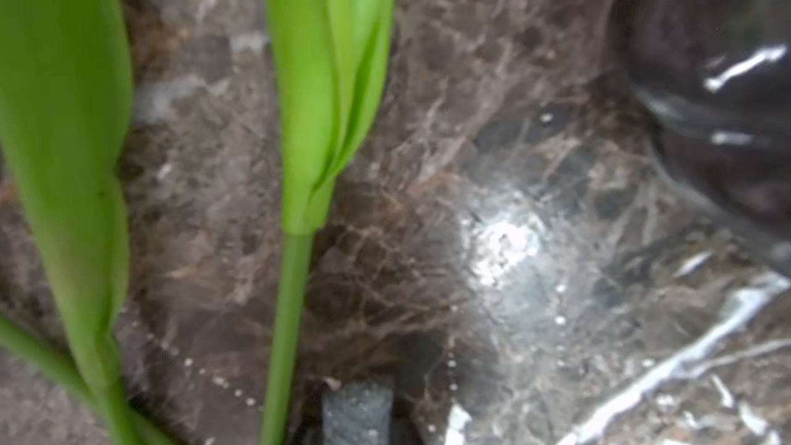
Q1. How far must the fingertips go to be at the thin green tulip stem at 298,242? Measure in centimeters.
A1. 5.0 centimeters

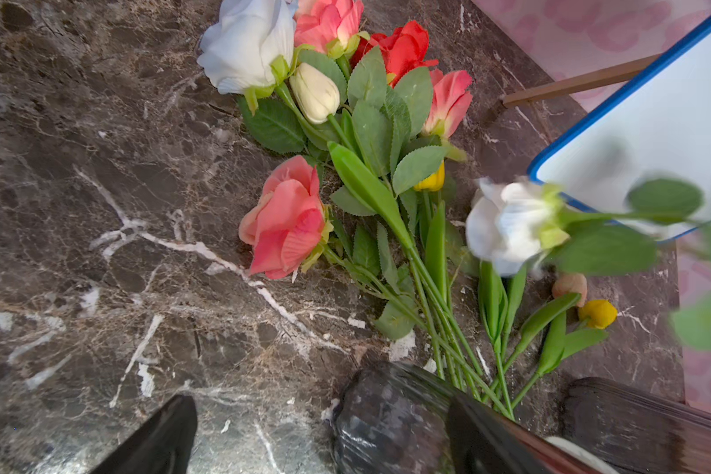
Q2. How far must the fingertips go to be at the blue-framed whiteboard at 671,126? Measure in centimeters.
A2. 28.9 centimeters

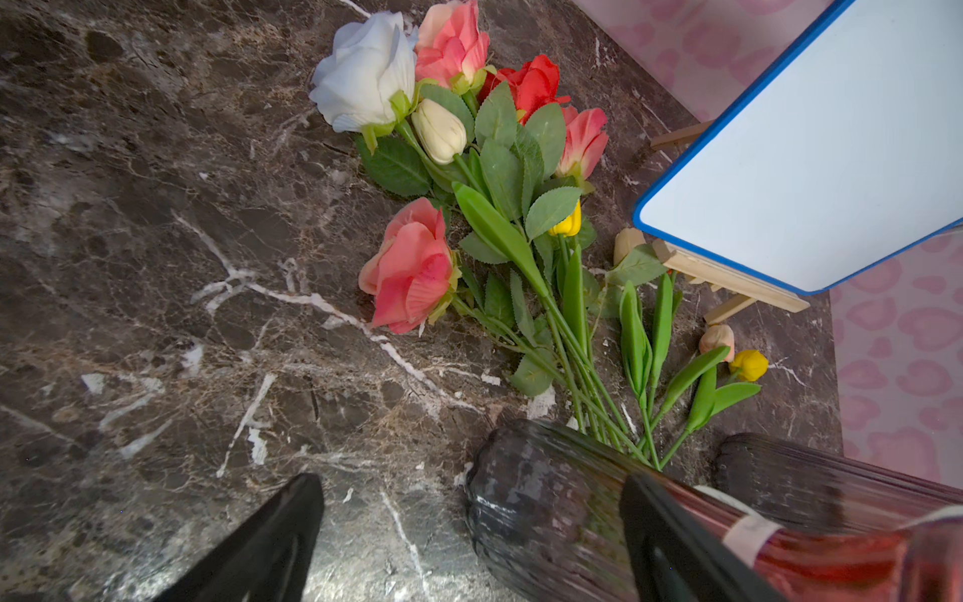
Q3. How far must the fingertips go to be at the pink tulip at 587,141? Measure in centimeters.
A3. 29.0 centimeters

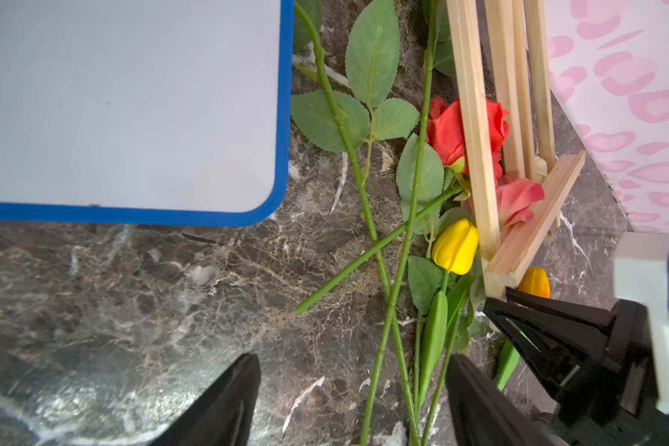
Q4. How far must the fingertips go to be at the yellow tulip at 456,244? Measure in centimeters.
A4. 15.3 centimeters

